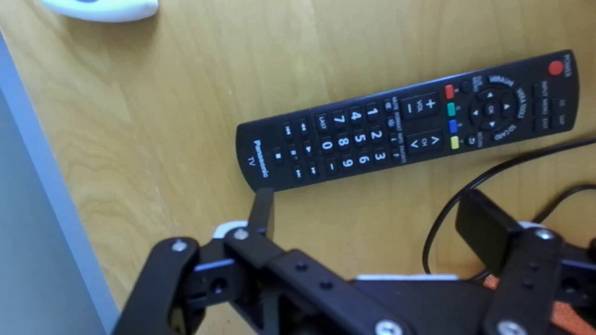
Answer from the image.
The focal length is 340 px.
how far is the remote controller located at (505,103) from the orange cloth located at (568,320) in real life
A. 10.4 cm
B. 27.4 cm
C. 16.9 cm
C
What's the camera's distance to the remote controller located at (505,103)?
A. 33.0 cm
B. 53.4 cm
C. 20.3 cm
C
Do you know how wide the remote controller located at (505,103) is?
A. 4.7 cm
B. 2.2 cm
A
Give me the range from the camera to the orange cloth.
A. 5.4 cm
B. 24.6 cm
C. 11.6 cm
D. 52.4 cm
B
